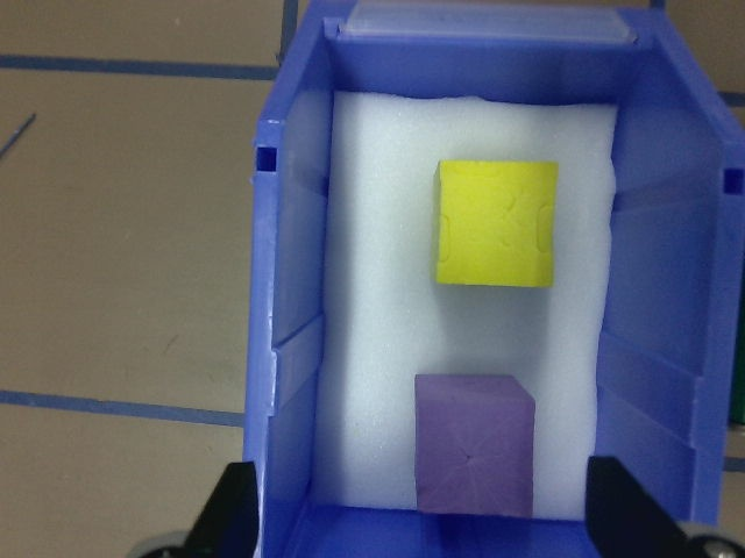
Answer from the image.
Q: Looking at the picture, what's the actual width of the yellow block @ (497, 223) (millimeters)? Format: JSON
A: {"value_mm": 58}
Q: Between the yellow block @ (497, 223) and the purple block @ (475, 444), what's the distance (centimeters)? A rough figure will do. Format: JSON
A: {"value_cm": 11}
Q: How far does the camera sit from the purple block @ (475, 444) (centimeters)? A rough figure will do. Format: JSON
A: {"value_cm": 27}
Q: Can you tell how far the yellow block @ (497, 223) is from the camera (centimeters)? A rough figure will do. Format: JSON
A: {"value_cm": 27}
